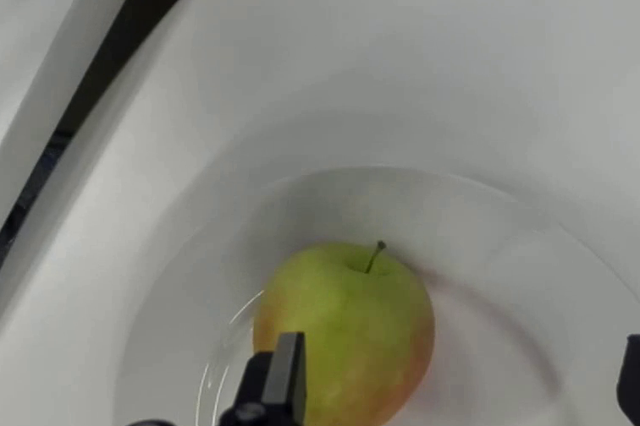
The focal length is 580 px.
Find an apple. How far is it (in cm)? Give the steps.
Pixel: (345, 297)
Endpoints: (297, 253), (399, 409)
Apparent span = √((399 - 297)² + (409 - 253)²) = 186 px
Actual span ≈ 7.1 cm
Distance = focal length × actual span / apparent span = 580 × 7.1 / 186 = 22.1 cm
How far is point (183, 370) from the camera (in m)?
0.281
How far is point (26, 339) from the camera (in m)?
0.335
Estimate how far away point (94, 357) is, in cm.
32.0
